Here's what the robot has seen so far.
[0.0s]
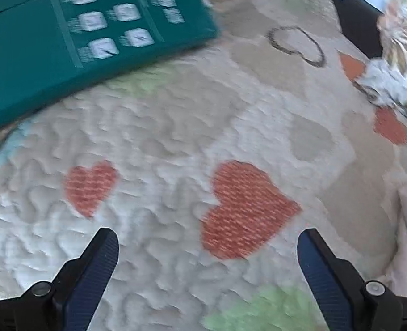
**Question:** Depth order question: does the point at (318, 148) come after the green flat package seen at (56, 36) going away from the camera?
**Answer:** Yes

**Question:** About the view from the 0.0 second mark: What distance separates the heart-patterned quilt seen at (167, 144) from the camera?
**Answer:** 23.0cm

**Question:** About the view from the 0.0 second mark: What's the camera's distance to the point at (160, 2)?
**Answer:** 26.1cm

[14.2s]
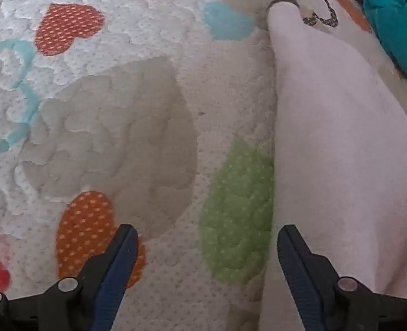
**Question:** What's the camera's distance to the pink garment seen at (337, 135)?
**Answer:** 16.1cm

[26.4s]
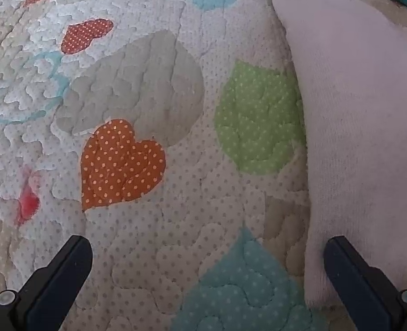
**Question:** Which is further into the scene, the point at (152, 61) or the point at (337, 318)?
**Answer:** The point at (152, 61)

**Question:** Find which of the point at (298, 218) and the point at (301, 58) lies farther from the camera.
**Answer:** The point at (301, 58)

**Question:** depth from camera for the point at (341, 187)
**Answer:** 11.4cm

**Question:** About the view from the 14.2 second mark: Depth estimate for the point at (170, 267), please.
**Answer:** 14.6cm

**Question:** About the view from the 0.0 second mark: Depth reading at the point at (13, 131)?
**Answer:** 19.5cm

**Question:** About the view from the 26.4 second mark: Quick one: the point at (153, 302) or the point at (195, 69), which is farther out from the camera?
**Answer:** The point at (195, 69)

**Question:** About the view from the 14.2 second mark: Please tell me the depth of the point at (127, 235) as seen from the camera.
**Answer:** 10.7cm

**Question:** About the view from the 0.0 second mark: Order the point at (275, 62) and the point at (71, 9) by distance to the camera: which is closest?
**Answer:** The point at (71, 9)

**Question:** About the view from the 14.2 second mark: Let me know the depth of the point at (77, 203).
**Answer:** 14.1cm

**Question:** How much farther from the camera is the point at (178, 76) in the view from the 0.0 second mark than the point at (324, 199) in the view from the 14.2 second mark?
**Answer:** 13.1cm

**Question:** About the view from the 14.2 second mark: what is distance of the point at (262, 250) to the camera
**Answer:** 16.6cm

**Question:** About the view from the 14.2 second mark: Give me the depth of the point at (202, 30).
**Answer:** 21.4cm

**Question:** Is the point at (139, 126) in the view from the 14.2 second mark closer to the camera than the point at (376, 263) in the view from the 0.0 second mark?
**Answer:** Yes

